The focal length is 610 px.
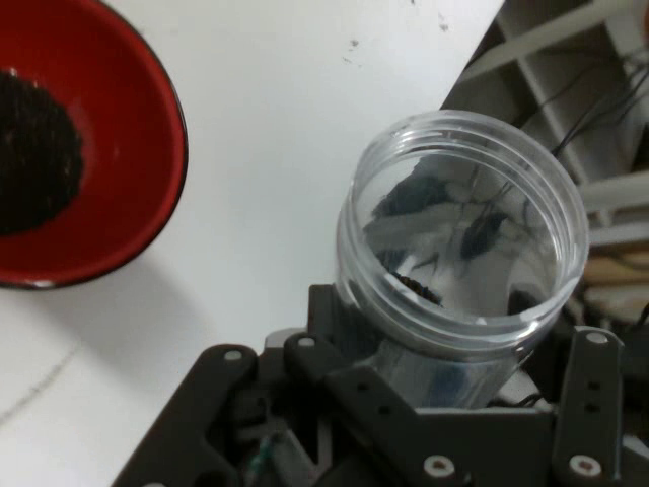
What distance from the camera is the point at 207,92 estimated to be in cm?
42.3

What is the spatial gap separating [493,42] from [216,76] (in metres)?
1.105

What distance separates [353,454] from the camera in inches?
4.19

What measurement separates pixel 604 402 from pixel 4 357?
0.308 m

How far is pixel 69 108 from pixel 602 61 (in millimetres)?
1353

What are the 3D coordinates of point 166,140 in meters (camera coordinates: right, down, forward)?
(-0.087, -0.056, 0.339)

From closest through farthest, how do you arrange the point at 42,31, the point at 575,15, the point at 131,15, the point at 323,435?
the point at 323,435, the point at 42,31, the point at 131,15, the point at 575,15

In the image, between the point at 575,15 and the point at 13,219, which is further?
the point at 575,15

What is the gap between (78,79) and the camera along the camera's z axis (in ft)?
1.134

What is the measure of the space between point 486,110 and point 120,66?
4.397ft

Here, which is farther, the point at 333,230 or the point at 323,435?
the point at 333,230

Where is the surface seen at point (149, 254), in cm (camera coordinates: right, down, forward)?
(-11.0, 0.7, 38.4)

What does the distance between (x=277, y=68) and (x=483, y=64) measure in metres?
0.939

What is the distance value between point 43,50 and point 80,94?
3.0 cm

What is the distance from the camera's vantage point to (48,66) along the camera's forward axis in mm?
337

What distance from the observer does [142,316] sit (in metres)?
0.376

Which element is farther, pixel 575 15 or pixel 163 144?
pixel 575 15

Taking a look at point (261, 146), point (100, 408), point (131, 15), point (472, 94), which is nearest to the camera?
point (100, 408)

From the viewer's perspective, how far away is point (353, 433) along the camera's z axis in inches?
4.23

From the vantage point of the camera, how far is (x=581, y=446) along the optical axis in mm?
100

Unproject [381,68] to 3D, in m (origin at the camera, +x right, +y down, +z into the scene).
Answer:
(0.049, -0.153, 0.539)

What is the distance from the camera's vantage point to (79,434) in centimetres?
34.7

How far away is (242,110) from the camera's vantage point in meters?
0.440
